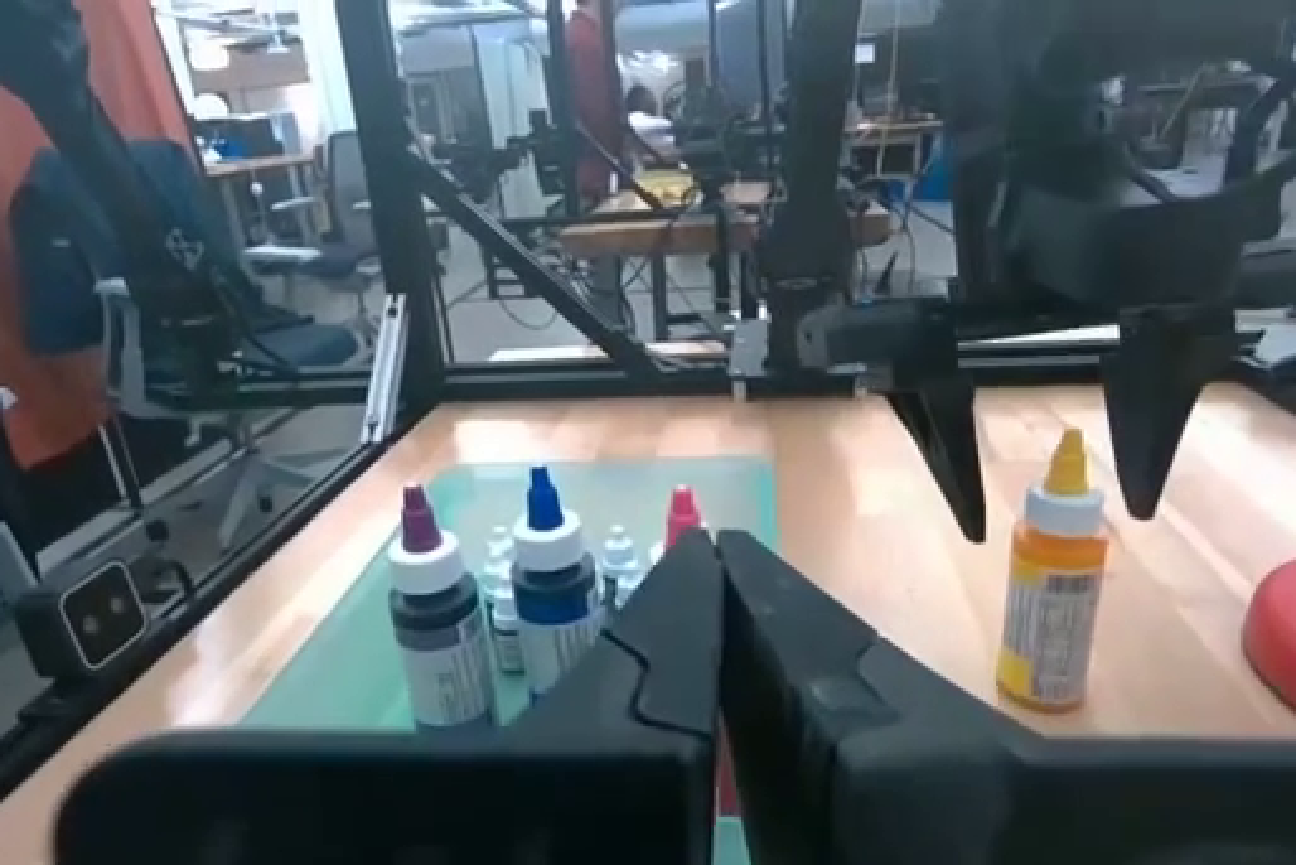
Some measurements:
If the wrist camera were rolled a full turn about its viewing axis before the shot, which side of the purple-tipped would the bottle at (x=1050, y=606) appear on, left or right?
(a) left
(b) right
b
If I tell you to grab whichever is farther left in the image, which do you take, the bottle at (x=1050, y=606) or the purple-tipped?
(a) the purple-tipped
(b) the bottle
a
